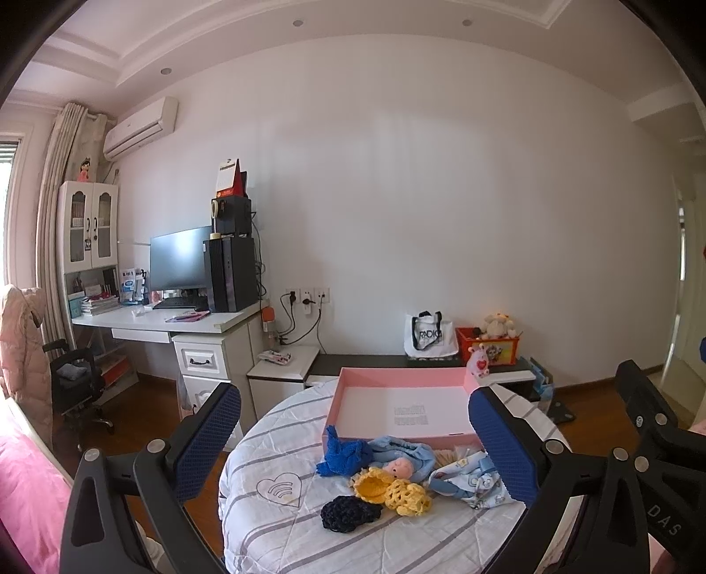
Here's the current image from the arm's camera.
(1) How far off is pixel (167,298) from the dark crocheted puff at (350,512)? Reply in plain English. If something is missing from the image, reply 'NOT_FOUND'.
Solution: About 2.10 m apart.
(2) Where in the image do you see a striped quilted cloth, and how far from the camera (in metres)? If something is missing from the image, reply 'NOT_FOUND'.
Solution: (282,520), 0.26 m
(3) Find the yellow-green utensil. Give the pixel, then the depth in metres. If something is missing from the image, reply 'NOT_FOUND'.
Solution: NOT_FOUND
